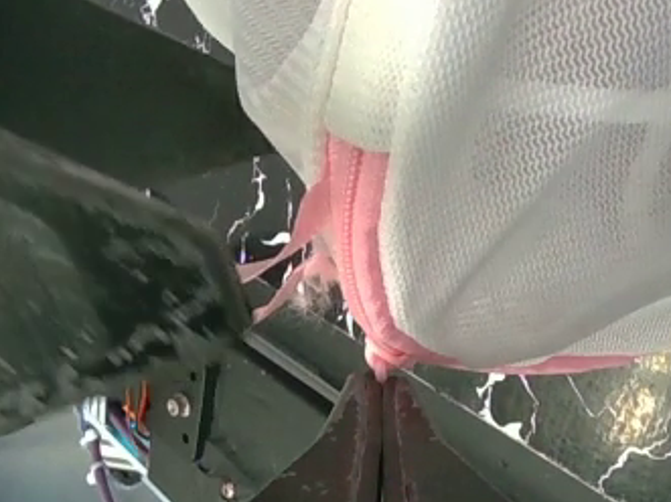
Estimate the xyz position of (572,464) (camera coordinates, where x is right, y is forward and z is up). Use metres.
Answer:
(0.085, 0.277, -0.077)

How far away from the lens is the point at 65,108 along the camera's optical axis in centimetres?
13.9

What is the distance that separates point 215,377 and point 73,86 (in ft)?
1.018

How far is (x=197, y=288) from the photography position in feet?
0.245

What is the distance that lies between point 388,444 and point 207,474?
357 millimetres

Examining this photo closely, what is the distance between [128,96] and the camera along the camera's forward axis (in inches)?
5.44

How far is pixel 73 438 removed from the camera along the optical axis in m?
0.567

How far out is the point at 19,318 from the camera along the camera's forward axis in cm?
7.3

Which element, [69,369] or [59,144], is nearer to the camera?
[69,369]

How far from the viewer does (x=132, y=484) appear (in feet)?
1.684

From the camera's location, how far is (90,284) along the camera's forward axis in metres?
0.073

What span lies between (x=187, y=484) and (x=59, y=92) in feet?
1.191

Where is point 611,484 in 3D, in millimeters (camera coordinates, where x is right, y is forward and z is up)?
(96, 266, -81)

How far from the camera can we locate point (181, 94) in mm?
139

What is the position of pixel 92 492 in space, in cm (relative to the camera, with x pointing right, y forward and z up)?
(-16.8, 55.4, -16.9)

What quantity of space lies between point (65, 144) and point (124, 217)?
3.00 inches

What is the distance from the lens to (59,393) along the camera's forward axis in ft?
0.251
